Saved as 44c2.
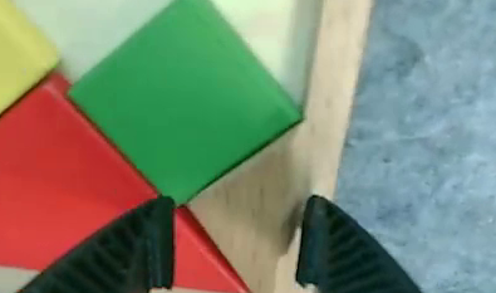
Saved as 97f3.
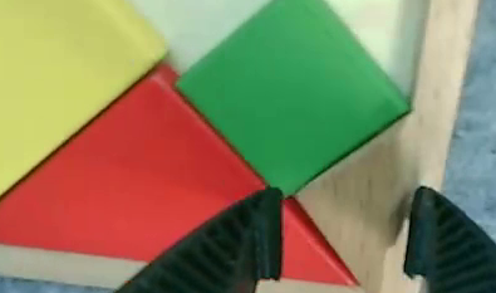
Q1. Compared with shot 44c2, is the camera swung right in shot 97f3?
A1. no

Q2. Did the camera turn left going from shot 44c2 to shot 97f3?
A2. yes

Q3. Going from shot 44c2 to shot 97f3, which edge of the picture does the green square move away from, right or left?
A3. left

